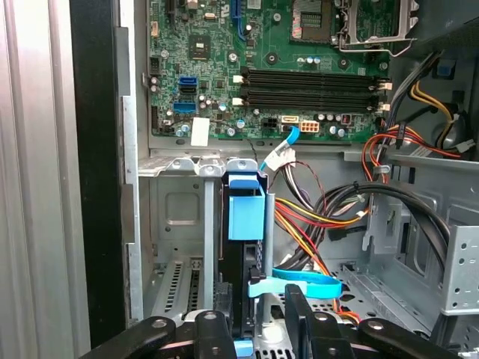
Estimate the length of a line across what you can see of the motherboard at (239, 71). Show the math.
Real span ~ 24.1 cm
Endpoints: (148, 71), (387, 71)
Span in pixels = 387 - 148 = 239 px
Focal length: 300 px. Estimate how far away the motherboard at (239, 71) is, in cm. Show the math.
Depth = focal length * real span / span in pixels = 300 * 24.1 / 239 = 30.3 cm
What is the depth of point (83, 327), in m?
0.338
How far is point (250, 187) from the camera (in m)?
0.164
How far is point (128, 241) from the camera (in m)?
0.157
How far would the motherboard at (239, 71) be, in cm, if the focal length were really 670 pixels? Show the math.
Depth = focal length * real span / span in pixels = 670 * 24.1 / 239 = 67.6 cm
